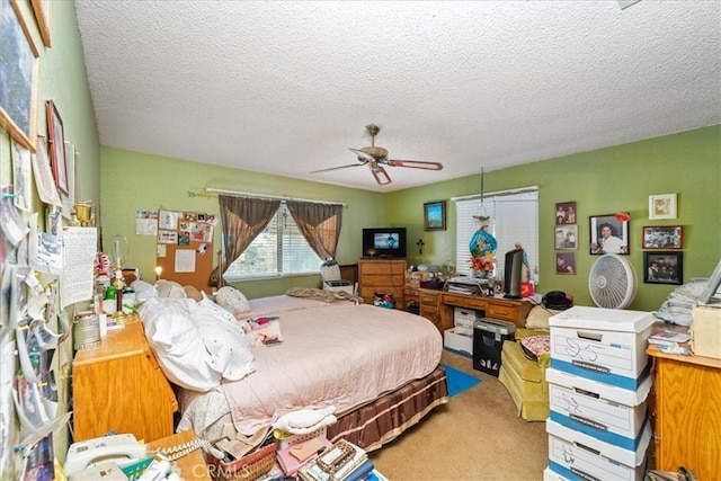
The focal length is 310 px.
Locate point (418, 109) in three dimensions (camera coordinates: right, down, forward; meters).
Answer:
(0.44, -0.99, 2.33)

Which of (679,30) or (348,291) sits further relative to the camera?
(348,291)

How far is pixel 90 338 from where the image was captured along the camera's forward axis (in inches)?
55.6

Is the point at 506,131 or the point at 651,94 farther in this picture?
the point at 506,131

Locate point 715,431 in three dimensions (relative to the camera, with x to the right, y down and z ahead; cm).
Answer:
(153, 83, 133)

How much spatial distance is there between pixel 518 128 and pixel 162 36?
267 centimetres

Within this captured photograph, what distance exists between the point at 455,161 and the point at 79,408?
12.5 feet

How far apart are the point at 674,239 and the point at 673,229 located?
93mm

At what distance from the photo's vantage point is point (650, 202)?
294 centimetres

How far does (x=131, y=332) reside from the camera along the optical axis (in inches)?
63.2

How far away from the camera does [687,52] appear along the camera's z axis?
5.42 feet

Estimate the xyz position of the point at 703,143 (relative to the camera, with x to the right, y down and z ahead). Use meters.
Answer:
(2.99, -0.84, 2.68)

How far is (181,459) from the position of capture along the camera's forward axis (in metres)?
1.14

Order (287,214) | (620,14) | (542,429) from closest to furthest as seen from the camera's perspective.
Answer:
(620,14) → (542,429) → (287,214)

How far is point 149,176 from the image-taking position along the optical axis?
351cm

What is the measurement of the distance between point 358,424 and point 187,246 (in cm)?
296

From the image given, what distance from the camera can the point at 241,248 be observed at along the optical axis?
4105 millimetres

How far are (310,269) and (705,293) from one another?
427 cm

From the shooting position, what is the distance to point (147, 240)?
11.5 feet

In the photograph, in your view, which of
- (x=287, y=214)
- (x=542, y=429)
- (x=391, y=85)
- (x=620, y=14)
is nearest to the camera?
(x=620, y=14)

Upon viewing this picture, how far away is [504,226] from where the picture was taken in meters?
4.13

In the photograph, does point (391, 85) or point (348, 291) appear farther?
point (348, 291)

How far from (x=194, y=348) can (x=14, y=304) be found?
118 centimetres
